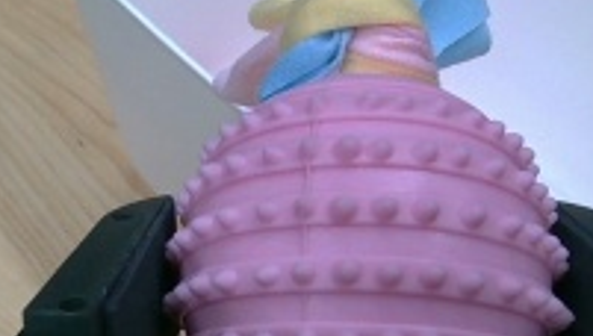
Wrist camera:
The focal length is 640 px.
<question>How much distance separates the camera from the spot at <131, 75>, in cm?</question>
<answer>Close to 24.8 cm.</answer>
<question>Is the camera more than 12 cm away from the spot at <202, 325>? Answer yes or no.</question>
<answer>no</answer>
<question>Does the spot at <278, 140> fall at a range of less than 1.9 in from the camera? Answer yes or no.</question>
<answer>no</answer>
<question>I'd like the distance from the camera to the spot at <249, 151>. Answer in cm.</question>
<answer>Estimated at 7.8 cm.</answer>
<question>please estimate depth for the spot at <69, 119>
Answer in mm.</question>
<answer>That's 377 mm.</answer>
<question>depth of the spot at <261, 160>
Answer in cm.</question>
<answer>About 7.5 cm.</answer>
